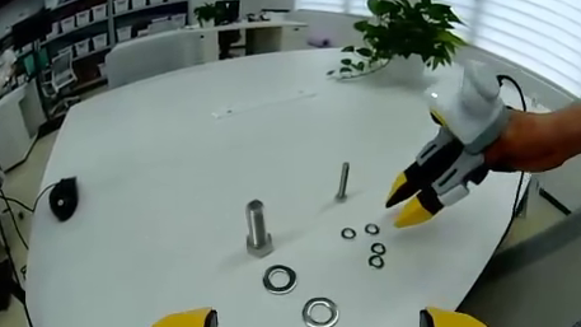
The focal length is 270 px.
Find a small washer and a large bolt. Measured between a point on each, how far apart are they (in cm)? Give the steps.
Small washer: pixel (276, 269), depth: about 28.9 cm
Large bolt: pixel (259, 239), depth: about 29.1 cm
Gap in the image plane: about 3.7 cm
Depth gap = 29.1 - 28.9 = 0.2 cm
Straight-line distance = sqrt(gap in the image plane^2 + depth gap^2) = sqrt(3.7^2 + 0.2^2) = 3.7 cm
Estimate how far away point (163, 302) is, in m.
0.24
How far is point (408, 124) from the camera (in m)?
0.61
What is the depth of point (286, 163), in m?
0.45
